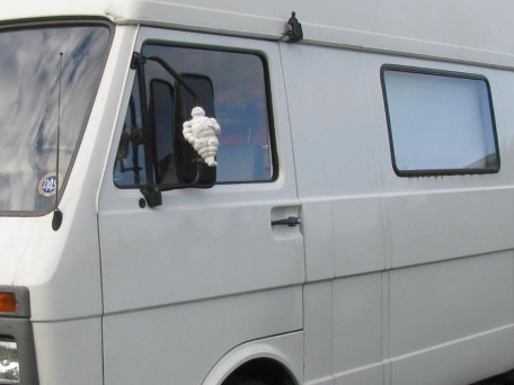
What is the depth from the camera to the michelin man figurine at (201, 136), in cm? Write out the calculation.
Edge pixels: (182, 123), (217, 165)
Actual span parallel to the image plane: about 21.3 cm
Span in the image = sqrt((217 - 182)^2 + (165 - 123)^2) = 55 px
Focal length: about 1040 px
Distance = focal length * actual span / span in the image = 1040 * 21.3 / 55 = 402.8 cm
